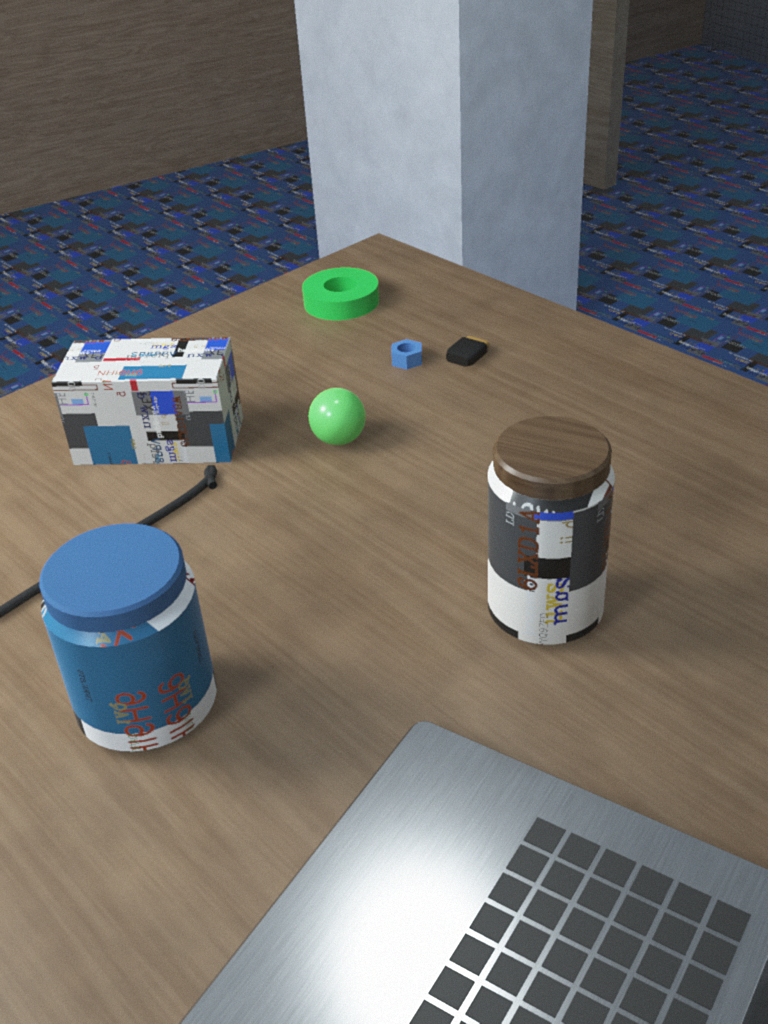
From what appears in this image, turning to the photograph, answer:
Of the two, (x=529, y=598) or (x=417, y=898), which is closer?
(x=417, y=898)

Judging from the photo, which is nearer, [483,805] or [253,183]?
[483,805]

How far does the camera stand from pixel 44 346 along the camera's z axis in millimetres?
2526

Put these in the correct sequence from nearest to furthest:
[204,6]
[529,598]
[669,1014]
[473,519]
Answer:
1. [669,1014]
2. [529,598]
3. [473,519]
4. [204,6]

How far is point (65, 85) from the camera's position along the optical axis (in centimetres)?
306.3

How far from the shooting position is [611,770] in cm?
61.4

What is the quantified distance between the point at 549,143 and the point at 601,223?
82.3cm

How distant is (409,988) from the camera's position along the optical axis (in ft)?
1.669

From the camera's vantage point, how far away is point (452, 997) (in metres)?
0.503

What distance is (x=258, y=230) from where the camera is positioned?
2970 millimetres

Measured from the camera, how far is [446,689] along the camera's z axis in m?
0.669

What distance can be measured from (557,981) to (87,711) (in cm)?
28.9

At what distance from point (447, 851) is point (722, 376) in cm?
52.4

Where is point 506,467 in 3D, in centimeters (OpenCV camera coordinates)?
(6.9, -2.5, 62.8)

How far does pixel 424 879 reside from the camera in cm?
55.3

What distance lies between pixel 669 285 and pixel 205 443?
1965 mm

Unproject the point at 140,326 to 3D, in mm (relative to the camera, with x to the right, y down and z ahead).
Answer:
(-559, -426, 2577)
